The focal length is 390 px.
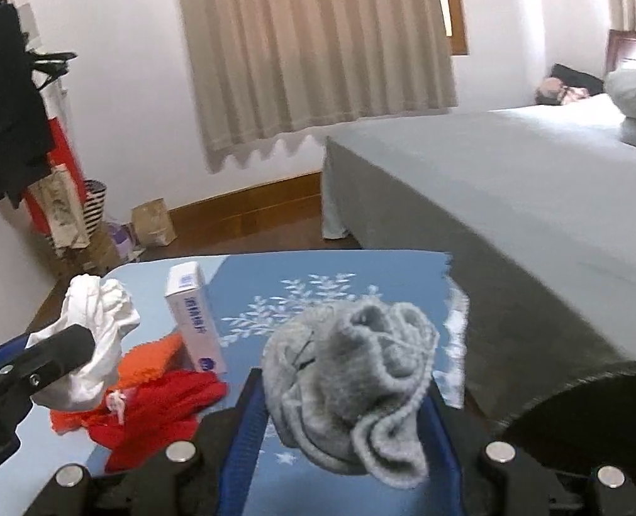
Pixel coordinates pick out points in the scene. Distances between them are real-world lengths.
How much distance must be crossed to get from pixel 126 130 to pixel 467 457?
2331 mm

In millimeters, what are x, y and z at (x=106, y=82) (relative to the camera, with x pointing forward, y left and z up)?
(1786, 1206, 1014)

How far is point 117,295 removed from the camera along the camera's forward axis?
0.186m

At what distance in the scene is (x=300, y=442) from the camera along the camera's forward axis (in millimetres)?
95

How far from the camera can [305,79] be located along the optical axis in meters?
2.009

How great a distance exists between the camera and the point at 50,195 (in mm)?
1250

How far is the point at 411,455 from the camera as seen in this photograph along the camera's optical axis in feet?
0.272

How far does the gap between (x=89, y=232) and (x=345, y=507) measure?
5.680ft

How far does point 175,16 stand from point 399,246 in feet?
5.857

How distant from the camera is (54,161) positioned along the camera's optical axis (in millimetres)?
1241

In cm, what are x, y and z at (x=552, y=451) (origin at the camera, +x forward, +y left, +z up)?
(23.7, -18.7, -15.3)

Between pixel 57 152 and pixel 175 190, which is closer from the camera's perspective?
pixel 57 152

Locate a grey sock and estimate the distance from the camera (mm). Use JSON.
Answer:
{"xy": [353, 389], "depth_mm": 86}

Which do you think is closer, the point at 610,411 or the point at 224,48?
the point at 610,411

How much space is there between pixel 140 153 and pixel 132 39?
0.684 meters

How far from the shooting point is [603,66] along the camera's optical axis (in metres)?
1.898

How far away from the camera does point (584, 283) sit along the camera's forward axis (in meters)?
0.465

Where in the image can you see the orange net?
(148, 361)

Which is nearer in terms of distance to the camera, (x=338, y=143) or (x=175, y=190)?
(x=338, y=143)
